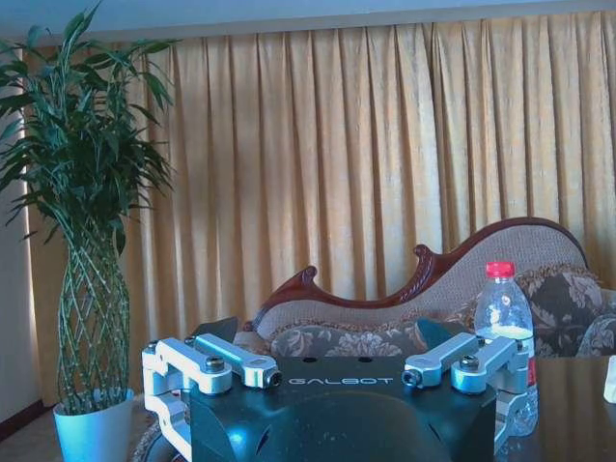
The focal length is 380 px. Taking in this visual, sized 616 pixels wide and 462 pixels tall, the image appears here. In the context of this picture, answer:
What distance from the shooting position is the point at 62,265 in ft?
7.832

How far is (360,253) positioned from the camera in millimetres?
2408

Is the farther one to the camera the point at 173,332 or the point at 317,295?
the point at 173,332

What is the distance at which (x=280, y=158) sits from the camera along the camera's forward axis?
7.947 ft

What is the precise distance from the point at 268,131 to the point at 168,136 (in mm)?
642

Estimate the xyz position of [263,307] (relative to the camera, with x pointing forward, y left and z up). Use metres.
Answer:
(1.859, 0.220, -0.376)

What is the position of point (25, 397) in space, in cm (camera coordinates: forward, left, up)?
(231.3, 173.7, -102.5)

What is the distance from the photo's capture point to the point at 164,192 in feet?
7.954

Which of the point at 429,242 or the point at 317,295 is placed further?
the point at 429,242

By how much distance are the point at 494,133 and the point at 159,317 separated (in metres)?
2.429

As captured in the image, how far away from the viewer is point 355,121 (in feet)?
7.894

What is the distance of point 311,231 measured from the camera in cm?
241.6

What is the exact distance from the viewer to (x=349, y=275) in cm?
238.4

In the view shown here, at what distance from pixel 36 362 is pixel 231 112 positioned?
6.643ft

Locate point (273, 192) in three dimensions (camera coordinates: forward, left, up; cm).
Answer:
(242.6, 21.8, 24.2)

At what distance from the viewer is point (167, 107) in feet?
7.898

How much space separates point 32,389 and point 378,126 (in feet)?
9.004

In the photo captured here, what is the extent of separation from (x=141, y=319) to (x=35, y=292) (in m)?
0.698

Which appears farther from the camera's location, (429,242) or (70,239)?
(429,242)

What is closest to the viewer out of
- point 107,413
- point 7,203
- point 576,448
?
point 576,448

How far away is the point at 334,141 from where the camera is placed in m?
2.405

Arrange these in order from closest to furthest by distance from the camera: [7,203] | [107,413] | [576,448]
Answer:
[576,448] < [107,413] < [7,203]

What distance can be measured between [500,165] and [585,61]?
845 millimetres
